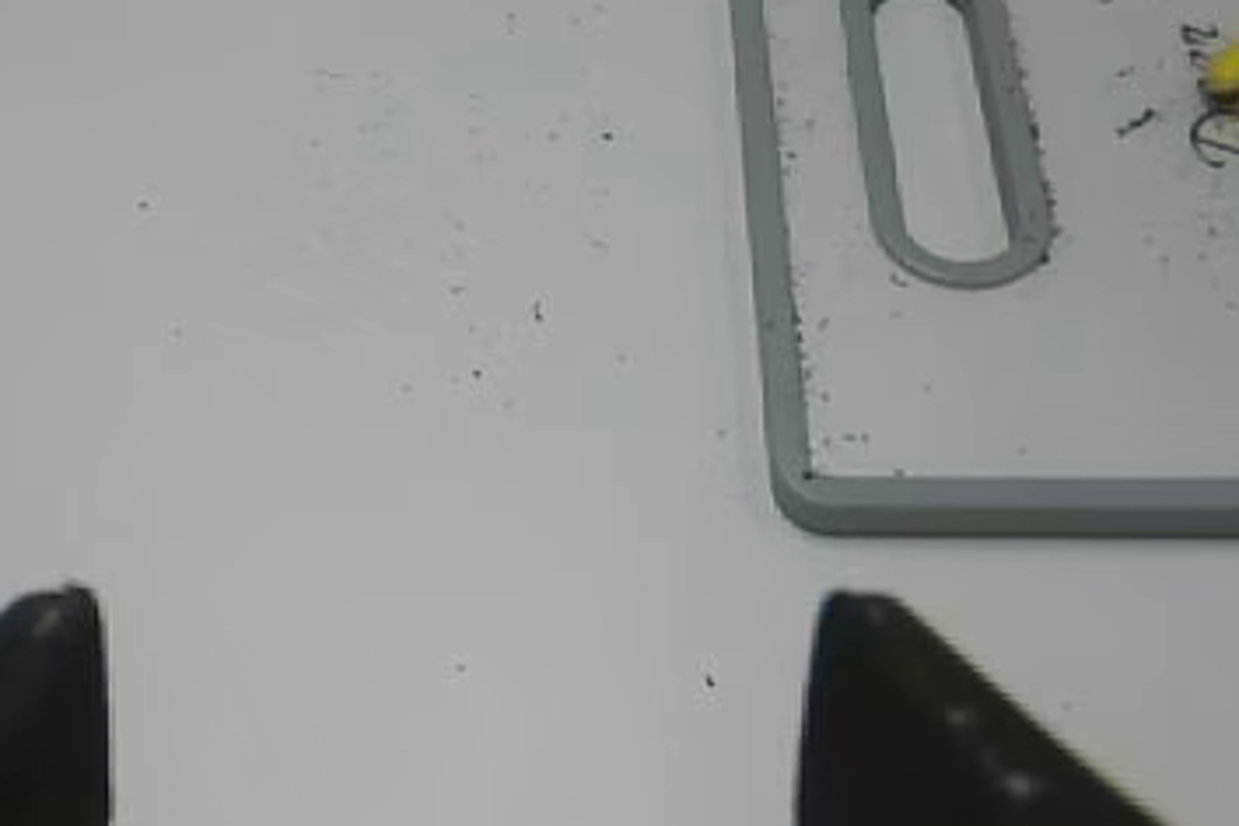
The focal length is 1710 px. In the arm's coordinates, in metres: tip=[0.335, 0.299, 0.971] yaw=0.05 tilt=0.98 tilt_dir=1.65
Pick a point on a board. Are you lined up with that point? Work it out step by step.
Board: pixel (1114, 358)
Where the gripper would land if lowered straight down: below the image
Error right in the image ≈ 0.136 m
Error up in the image ≈ 0.159 m
Image right, in the arm's axes = (cos(yaw), sin(yaw)) = (cos(0.05), sin(0.05)) = (0.999, 0.050)
Image up, in the arm's axes = (-sin(yaw), cos(yaw)) = (-0.050, 0.999)
Move = error right * image right + error up * image up = 0.136 * (0.999, 0.050) + 0.159 * (-0.050, 0.999) = (0.128, 0.166) m
New position = tip + move = (0.335, 0.299) + (0.128, 0.166) = (0.463, 0.465) m
Distance to move = sqrt(0.128^2 + 0.166^2) = 0.210 m
Lined up (within 0.02 m)? 0.210 >= 0.02, so no
